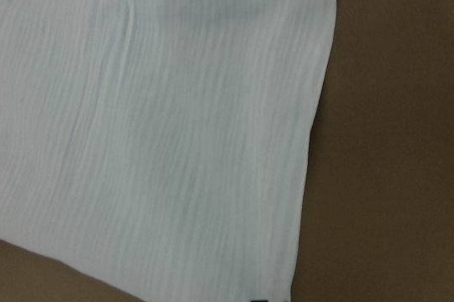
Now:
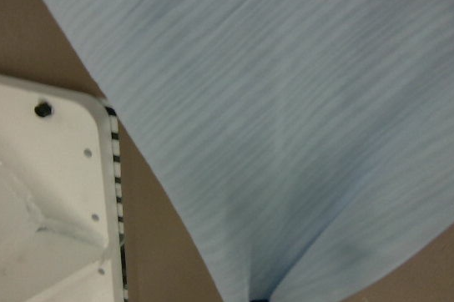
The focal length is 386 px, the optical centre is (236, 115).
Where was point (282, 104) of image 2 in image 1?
out of view
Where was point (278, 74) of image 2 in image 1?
out of view
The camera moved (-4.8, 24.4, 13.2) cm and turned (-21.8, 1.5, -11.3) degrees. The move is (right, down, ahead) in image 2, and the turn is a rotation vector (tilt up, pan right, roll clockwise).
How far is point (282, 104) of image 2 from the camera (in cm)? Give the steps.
In image 1: out of view, so can't triangulate
Estimated depth ≈ 21.3 cm
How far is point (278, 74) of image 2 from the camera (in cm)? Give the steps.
In image 1: out of view, so can't triangulate
Estimated depth ≈ 21.1 cm
